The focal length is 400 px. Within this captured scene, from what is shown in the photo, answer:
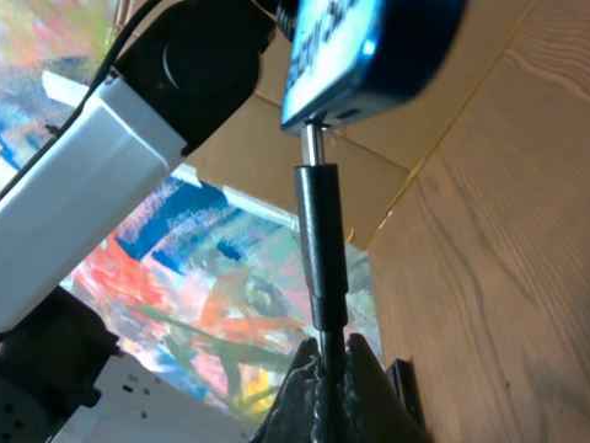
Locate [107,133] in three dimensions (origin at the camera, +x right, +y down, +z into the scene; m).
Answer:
(-0.095, -0.045, 0.210)

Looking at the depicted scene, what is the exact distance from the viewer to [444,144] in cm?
71.6

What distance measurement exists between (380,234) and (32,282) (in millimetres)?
677

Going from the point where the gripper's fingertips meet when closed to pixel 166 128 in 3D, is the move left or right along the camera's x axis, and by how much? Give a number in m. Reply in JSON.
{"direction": "left", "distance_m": 0.073}

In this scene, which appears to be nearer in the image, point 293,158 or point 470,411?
point 470,411

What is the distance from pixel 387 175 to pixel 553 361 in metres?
0.508

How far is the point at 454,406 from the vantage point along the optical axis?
0.428m

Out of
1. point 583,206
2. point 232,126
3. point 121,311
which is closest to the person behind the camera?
point 583,206

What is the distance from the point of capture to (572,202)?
1.257 feet

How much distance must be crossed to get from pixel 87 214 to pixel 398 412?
0.219 meters

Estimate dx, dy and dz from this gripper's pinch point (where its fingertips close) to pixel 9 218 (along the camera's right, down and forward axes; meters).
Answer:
(-0.163, -0.036, 0.135)

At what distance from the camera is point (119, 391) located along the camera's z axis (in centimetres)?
30.5

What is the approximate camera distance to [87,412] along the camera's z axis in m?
0.284

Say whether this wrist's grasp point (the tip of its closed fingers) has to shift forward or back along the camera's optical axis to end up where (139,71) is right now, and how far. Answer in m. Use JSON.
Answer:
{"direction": "forward", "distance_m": 0.106}

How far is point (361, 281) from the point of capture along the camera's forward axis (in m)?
0.944

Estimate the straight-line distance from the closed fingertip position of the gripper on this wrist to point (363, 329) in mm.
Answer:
967

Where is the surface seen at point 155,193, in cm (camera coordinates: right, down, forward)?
(-29.6, -5.9, 87.3)

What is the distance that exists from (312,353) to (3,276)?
0.770ft

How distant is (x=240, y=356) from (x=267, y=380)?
0.403 feet

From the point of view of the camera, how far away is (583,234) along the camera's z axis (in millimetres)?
356

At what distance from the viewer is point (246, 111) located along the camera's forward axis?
2.456ft

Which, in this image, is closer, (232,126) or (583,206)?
(583,206)

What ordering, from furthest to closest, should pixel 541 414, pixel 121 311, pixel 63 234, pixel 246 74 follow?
pixel 121 311 → pixel 541 414 → pixel 63 234 → pixel 246 74

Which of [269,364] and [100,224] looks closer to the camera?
[100,224]

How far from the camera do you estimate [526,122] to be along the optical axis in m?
0.506

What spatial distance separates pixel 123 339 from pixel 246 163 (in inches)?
25.65

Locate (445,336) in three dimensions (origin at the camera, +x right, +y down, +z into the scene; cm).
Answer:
(19.1, 14.6, 49.3)
